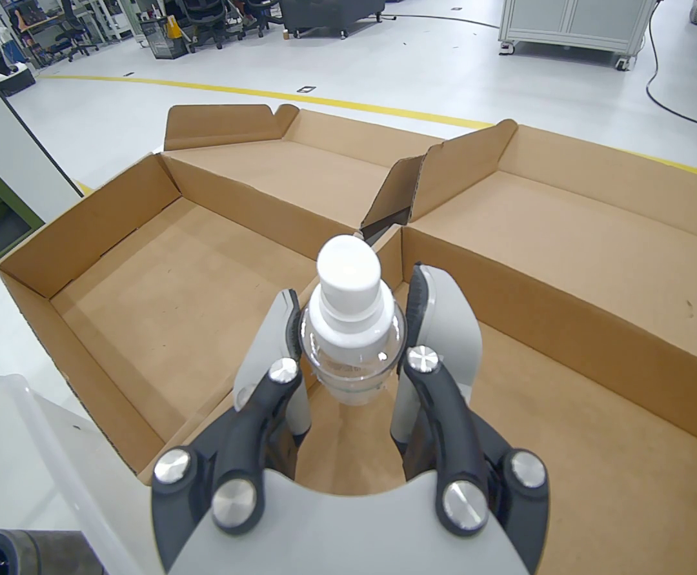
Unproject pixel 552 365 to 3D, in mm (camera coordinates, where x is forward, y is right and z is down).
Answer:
(218, 150, 58)

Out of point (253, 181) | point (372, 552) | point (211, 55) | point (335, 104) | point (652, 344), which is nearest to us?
point (372, 552)

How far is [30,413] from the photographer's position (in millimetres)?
161

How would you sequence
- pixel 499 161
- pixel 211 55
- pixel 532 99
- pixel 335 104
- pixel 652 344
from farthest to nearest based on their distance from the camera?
1. pixel 211 55
2. pixel 335 104
3. pixel 532 99
4. pixel 499 161
5. pixel 652 344

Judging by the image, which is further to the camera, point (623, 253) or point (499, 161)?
point (499, 161)

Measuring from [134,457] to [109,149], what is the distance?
2.757 meters

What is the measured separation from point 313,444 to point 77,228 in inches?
14.03

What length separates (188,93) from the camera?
102.57 inches

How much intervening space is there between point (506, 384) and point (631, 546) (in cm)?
11.3

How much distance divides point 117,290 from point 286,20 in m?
3.852

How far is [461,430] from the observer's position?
0.228 feet

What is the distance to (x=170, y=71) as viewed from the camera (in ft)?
10.450

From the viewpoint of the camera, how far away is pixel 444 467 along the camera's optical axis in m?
0.063

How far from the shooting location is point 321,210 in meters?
0.264

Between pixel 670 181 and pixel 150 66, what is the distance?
475.8 centimetres

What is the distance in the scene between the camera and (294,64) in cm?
261.9

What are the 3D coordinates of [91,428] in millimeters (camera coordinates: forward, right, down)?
(212, -181, 99)

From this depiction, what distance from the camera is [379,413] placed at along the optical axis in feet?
0.720

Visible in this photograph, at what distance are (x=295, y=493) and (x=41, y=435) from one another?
0.588 ft

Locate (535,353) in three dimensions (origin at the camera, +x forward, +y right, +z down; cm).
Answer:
(22.5, 14.1, 5.1)

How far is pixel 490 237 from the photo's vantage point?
22.7cm

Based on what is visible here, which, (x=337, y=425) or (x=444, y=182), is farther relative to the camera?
(x=444, y=182)

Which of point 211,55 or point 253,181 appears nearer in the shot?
point 253,181
